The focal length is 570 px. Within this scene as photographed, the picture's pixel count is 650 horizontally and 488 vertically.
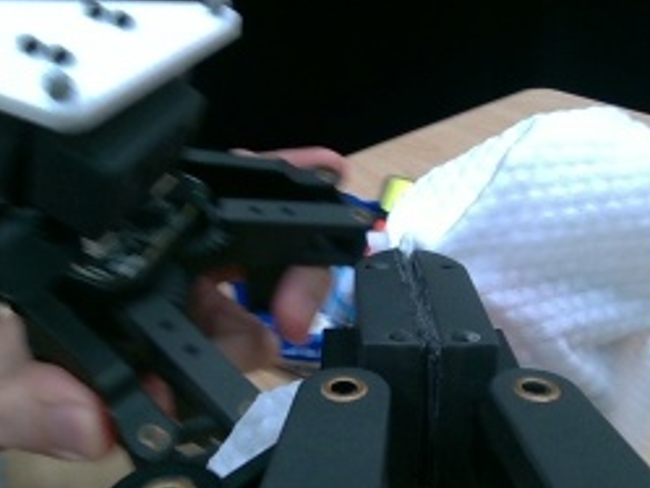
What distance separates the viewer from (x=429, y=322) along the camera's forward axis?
8.3 cm

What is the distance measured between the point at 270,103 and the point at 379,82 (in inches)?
10.81

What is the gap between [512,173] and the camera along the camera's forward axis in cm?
11.5

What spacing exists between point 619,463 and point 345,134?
1.183 metres

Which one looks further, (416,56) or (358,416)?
(416,56)

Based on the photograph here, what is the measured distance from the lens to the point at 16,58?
11.6 centimetres

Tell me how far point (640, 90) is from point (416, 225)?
142.2 cm

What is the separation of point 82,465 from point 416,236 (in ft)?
0.828

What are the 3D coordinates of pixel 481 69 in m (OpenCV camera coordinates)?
(0.389, -0.431, 1.391)

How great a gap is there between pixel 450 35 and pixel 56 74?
4.279 ft

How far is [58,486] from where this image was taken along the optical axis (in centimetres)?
28.5

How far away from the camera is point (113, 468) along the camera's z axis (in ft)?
0.948

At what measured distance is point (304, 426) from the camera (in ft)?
0.206

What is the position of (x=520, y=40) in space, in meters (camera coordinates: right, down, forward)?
(0.498, -0.516, 1.424)

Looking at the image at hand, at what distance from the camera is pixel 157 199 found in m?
0.162

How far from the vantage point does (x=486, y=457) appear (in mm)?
72

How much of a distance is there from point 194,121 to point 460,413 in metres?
0.106

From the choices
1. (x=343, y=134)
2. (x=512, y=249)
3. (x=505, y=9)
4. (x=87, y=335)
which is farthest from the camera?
(x=505, y=9)

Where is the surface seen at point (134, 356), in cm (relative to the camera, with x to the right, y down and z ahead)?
(-5.0, 3.0, 15.3)

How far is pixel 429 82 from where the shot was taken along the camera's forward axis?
51.32 inches

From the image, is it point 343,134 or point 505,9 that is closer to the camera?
point 343,134

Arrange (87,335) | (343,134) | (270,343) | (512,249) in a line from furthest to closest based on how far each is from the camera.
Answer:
1. (343,134)
2. (270,343)
3. (87,335)
4. (512,249)

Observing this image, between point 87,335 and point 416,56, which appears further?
point 416,56
